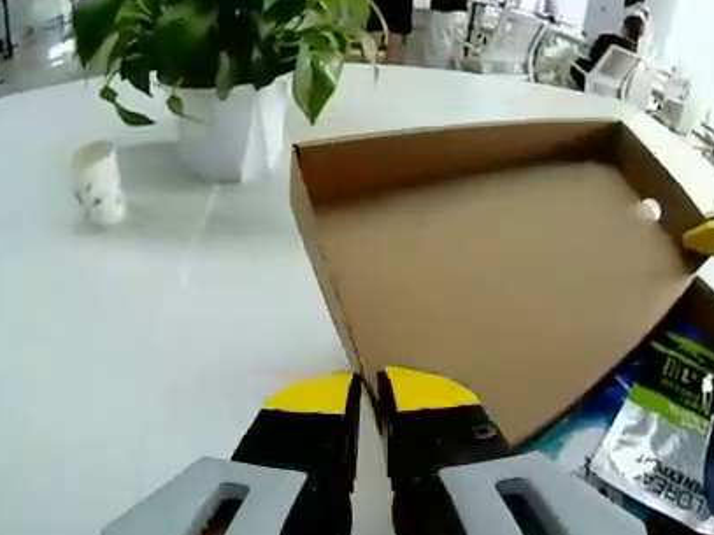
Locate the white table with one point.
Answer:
[9, 353]

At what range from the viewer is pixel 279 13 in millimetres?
289

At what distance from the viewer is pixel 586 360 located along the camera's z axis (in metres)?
0.168

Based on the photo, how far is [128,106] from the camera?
61.2 centimetres

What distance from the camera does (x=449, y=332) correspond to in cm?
17.1

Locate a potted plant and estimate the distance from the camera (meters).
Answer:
(230, 16), 0.259 meters

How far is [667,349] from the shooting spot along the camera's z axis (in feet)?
0.693

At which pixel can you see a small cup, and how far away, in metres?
[100,183], 0.315 metres

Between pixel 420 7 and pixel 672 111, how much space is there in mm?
3458

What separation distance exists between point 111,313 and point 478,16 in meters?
3.455

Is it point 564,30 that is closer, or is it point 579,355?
point 579,355

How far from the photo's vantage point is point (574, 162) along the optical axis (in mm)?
251

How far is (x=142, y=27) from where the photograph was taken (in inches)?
9.50

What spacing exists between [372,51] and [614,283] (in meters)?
0.385

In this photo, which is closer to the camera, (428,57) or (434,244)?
(434,244)

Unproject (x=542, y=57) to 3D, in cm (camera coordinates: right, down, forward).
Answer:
(179.5, -196.0, 280.8)

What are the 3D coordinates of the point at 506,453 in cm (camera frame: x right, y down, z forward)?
(3.1, 4.1, 6.8)

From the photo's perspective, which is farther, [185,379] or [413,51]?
[413,51]

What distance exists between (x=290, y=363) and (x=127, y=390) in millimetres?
132

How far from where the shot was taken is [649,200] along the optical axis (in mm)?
242
